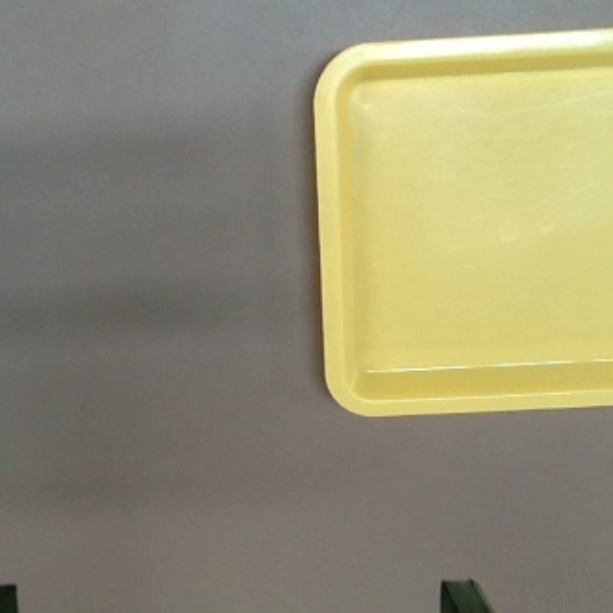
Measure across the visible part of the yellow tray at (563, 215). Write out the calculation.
Real span ≈ 26.3 cm
Edge pixels: (572, 32), (591, 404)
Span in pixels = √((591 - 572)² + (404 - 32)²) = 372 px
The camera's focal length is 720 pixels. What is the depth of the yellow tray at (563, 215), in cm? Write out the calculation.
Depth = focal length × real span / span in pixels = 720 × 26.3 / 372 = 50.9 cm
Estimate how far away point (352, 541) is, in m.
0.618
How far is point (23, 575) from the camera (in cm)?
63.8
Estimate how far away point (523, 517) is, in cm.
60.6
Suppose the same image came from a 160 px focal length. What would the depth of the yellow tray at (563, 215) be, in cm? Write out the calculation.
Depth = focal length × real span / span in pixels = 160 × 26.3 / 372 = 11.3 cm
